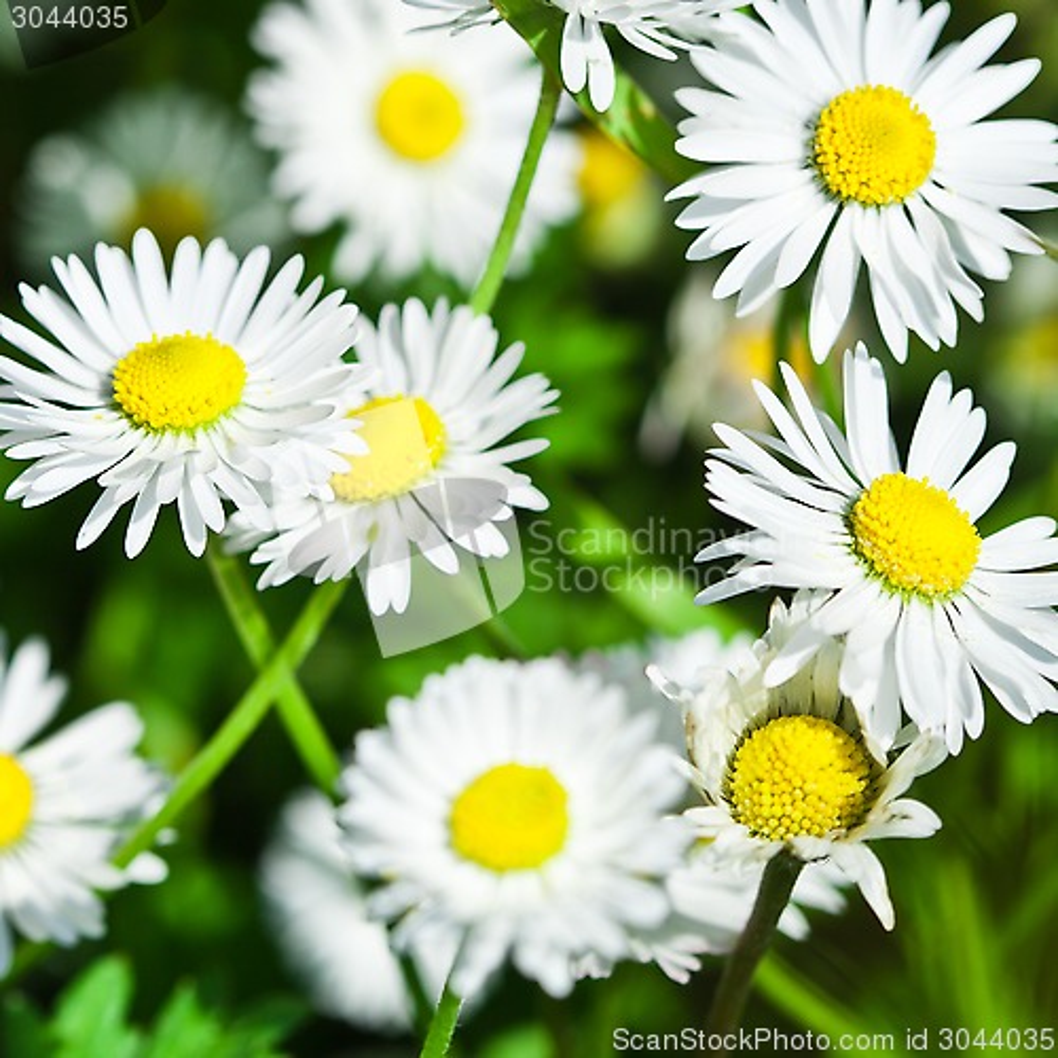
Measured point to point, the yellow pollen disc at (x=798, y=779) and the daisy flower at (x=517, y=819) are 0.8 in apart.
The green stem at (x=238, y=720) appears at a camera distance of 6.8 in.
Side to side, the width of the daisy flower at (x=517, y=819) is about 0.8 in.
